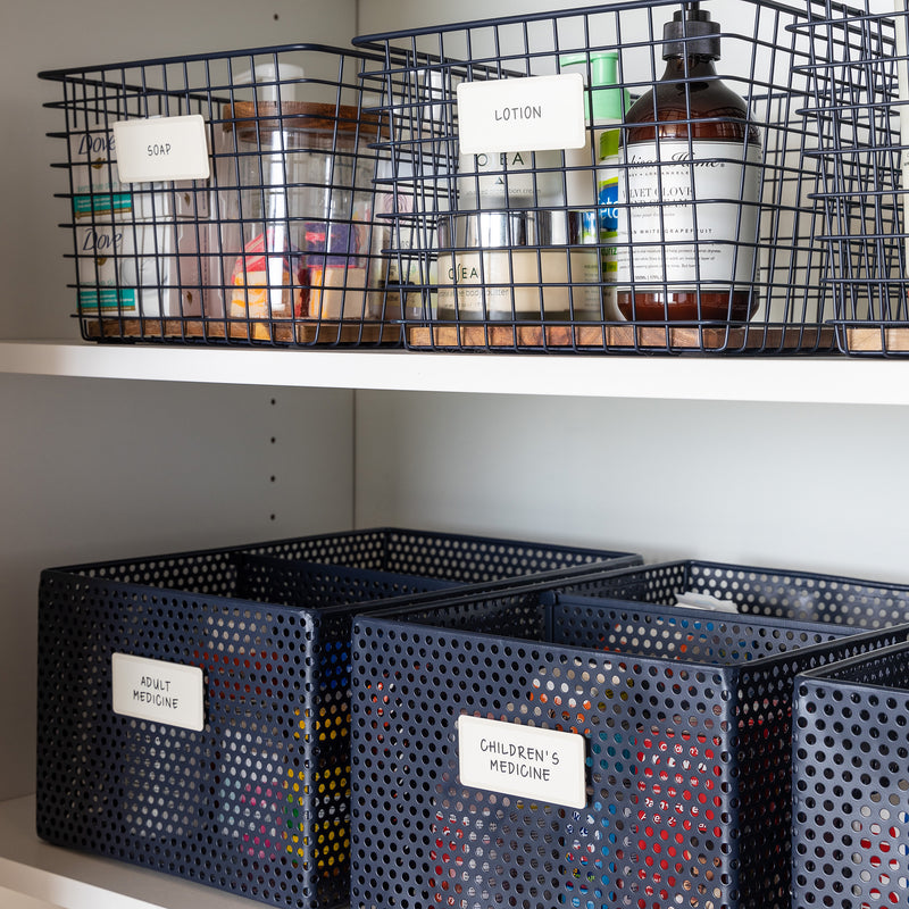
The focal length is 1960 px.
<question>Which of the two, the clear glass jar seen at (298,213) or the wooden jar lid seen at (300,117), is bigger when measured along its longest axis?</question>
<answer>The clear glass jar</answer>
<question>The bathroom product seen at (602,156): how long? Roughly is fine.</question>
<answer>~0.2 metres</answer>
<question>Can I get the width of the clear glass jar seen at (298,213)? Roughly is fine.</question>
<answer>~0.1 metres</answer>
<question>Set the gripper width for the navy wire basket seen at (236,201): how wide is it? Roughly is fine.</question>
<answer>~0.3 metres</answer>
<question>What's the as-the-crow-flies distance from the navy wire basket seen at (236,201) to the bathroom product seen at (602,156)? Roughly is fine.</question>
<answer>~0.3 metres</answer>
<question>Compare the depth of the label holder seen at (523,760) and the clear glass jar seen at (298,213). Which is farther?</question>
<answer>The clear glass jar</answer>
